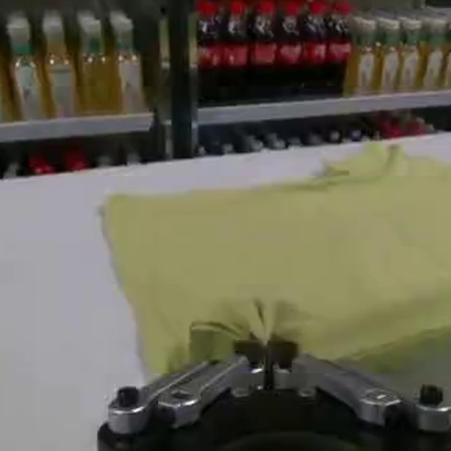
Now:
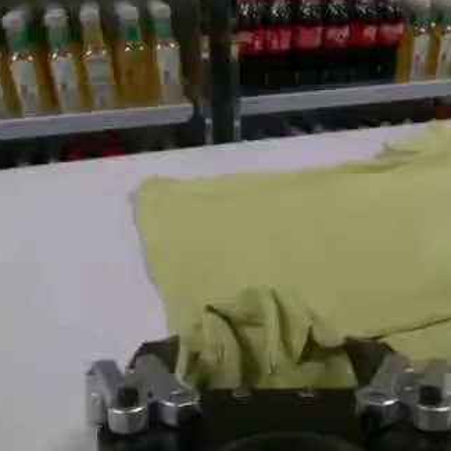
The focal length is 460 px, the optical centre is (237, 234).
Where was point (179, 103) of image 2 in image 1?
[140, 112]
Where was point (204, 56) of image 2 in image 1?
[164, 65]
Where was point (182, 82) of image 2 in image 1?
[143, 93]
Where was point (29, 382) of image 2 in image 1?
[21, 374]
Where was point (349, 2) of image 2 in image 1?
[300, 21]
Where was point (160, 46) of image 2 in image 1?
[122, 58]
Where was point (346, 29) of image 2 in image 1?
[298, 47]
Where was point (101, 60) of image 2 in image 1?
[64, 70]
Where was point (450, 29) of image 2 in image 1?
[393, 50]
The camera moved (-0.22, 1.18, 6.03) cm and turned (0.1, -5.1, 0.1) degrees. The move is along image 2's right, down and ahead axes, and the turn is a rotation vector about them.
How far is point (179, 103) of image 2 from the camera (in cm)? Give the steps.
Match in image 1: (140, 112)
Lens distortion: small
Without the rotation = (140, 112) rotated by (-0.1, 5.1, -0.1) degrees = (182, 115)
Parallax in y = 115 - 103 = 12 px
Pixels from centre = 115 - 234 = -119 px
Depth = (focal length · move down - pixels from centre · move ahead) / parallax = (460 · 1.18 - (-119) · 6.03) / 12 = (542.8 - (-717.57)) / 12 = 1260.37 / 12 = 105.0 cm
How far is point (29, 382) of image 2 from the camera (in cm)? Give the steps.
Match in image 1: (21, 374)
Lens distortion: small
Without the rotation = (21, 374) rotated by (-0.1, 5.1, -0.1) degrees = (69, 370)
Parallax in x = 69 - 29 = 40 px
Pixels from centre = 69 - 237 = -168 px
Depth = (focal length · move right - pixels from centre · move ahead) / parallax = (460 · (-0.22) - (-168) · 6.03) / 40 = (-101.2 - (-1013.04)) / 40 = 911.84 / 40 = 22.8 cm
